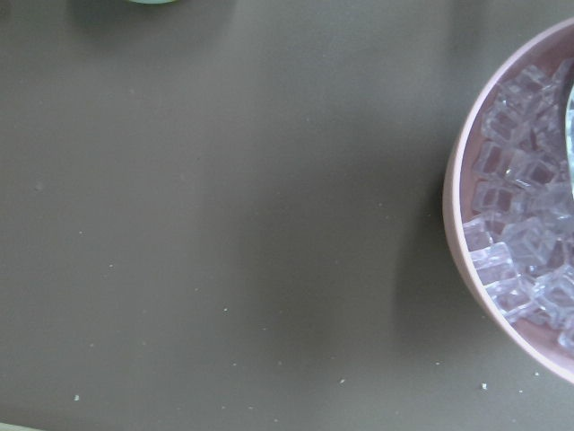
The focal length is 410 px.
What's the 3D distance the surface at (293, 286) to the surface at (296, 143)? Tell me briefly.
~0.107 m
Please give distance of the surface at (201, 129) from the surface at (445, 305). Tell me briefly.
approx 0.221 m
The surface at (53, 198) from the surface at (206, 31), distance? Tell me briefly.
approx 0.175 m
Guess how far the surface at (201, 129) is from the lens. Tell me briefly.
I'd estimate 0.317 m.
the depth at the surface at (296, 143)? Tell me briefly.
Looks like 0.312 m.
